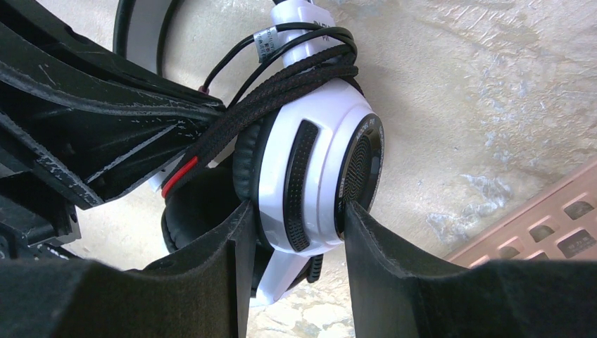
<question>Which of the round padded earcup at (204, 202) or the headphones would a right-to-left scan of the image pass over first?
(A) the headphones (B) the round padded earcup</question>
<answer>A</answer>
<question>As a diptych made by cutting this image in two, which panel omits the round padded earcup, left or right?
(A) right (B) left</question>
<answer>A</answer>
